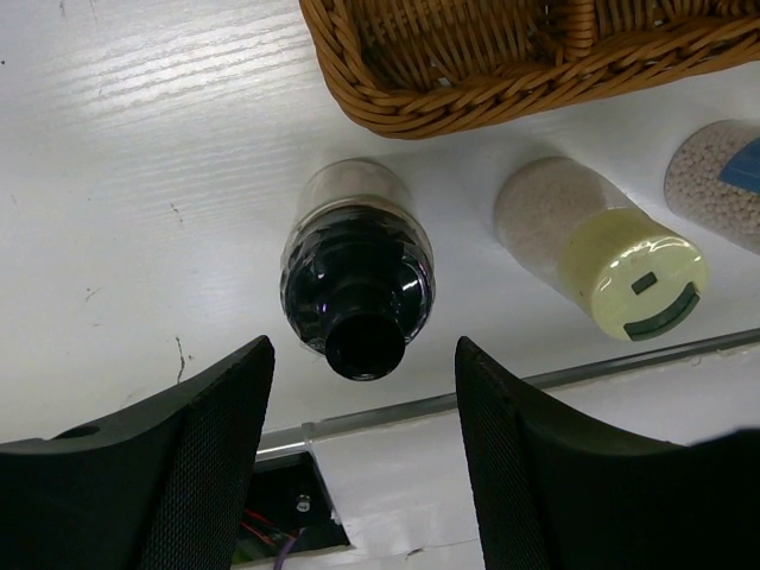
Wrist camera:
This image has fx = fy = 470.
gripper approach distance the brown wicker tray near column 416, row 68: 14.8 centimetres.
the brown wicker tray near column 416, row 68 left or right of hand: Right.
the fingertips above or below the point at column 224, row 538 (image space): Above.
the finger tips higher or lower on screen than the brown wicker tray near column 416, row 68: Lower.
